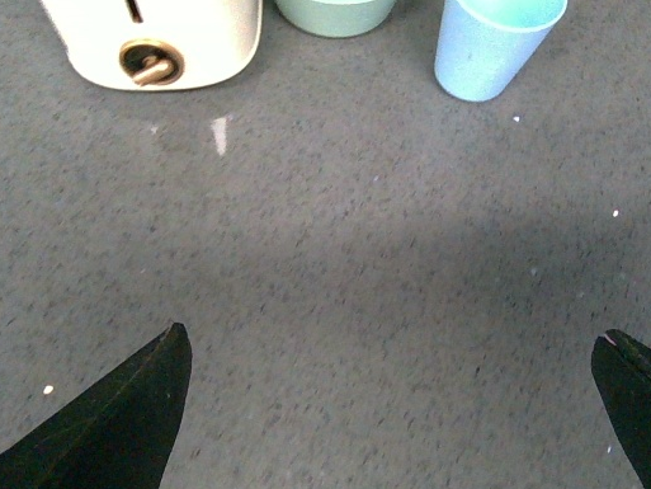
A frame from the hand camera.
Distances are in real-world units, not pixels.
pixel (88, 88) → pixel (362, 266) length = 23.3 centimetres.
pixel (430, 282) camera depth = 31.6 centimetres.
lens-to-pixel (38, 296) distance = 29.9 centimetres.
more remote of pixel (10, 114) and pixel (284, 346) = Pixel (10, 114).
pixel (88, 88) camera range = 36.3 centimetres.
